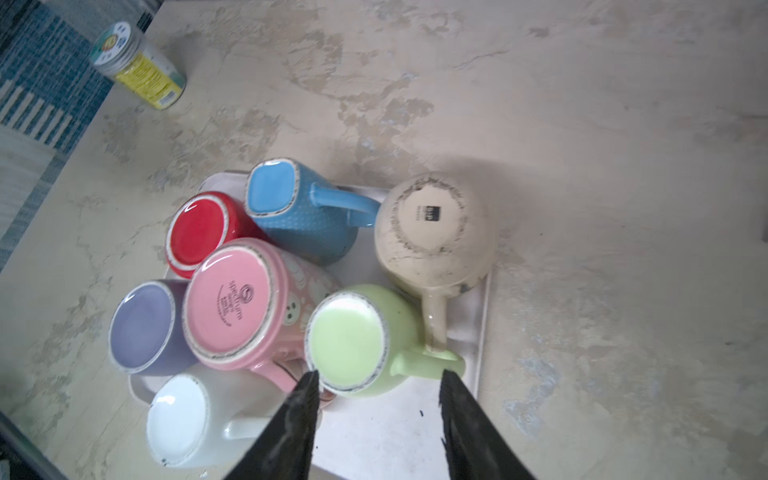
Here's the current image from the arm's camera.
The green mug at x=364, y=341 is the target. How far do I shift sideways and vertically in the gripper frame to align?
Move the gripper 0.8 centimeters left and 4.2 centimeters down.
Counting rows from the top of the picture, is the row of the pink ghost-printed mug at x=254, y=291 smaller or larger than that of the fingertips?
The row number is smaller for the pink ghost-printed mug at x=254, y=291.
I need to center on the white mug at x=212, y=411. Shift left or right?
I'm going with left.
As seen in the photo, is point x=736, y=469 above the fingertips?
No.
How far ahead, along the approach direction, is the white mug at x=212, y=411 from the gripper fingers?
5.5 centimeters more.
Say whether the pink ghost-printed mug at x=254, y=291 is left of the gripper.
yes
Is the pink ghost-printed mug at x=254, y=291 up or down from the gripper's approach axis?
Shift down.
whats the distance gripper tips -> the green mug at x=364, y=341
Distance is 7.5 centimeters.
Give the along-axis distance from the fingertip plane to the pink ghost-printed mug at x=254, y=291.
The pink ghost-printed mug at x=254, y=291 is 9.0 centimeters ahead.
